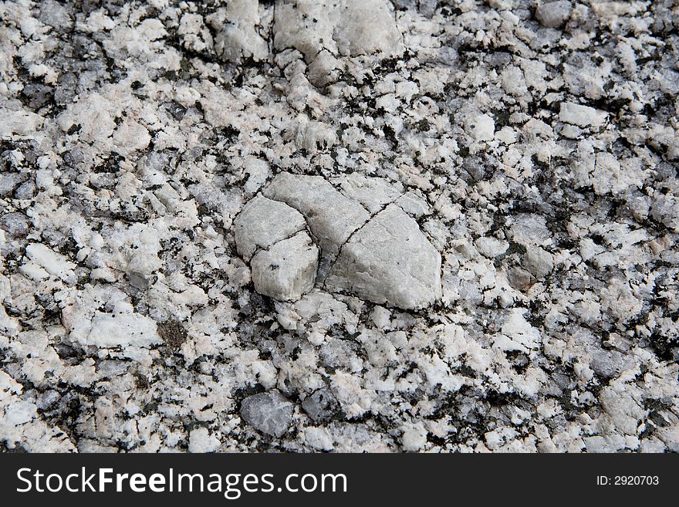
The image puts the large gray stone at x=342, y=238 at a depth of 19.0 cm.
The camera is separated from the small stone chip at x=268, y=412 by 17.8 cm.
In this image, the depth of point x=18, y=55 is roughly 20.8 cm.
Relative to the camera, the stone fragment at x=389, y=263 sits at a depth of 18.6 cm.
